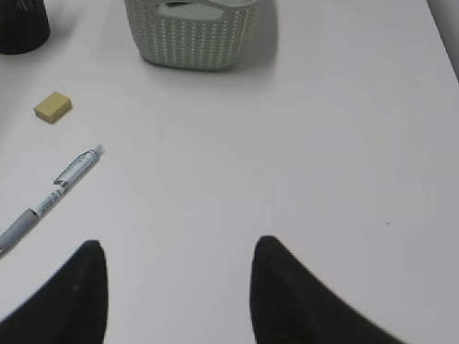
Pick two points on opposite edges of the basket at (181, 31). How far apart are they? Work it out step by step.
True size: about 13.1 cm
Edge pixels: (129, 22), (255, 22)
Size in the image = 255 - 129 = 126 px
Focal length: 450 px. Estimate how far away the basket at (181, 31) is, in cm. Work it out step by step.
Distance = focal length * true size / size in the image = 450 * 13.1 / 126 = 46.8 cm
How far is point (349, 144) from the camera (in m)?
0.456
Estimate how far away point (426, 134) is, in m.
0.467
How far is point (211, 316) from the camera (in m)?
0.344
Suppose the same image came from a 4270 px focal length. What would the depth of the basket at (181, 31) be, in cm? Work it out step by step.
Distance = focal length * true size / size in the image = 4270 * 13.1 / 126 = 443.9 cm
